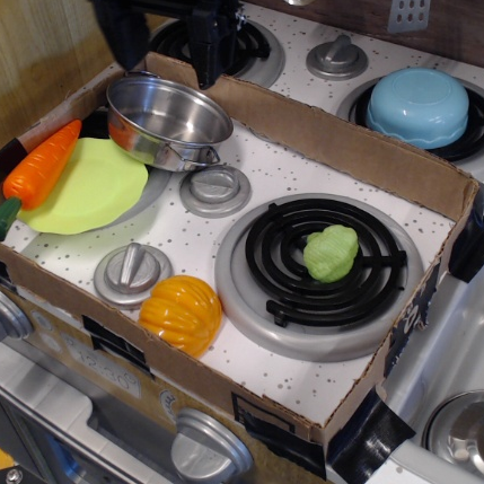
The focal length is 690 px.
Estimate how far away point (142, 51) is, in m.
0.417
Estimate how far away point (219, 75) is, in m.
0.392
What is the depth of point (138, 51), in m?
0.414
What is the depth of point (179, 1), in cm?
36.5
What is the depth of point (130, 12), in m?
0.396
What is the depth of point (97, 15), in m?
0.388
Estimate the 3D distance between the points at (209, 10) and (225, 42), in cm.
3.9
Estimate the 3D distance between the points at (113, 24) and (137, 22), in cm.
2.2
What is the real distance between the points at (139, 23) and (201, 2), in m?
0.066
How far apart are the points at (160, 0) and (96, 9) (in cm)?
4.1
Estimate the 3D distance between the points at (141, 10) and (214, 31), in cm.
5.2
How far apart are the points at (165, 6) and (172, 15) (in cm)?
0.6
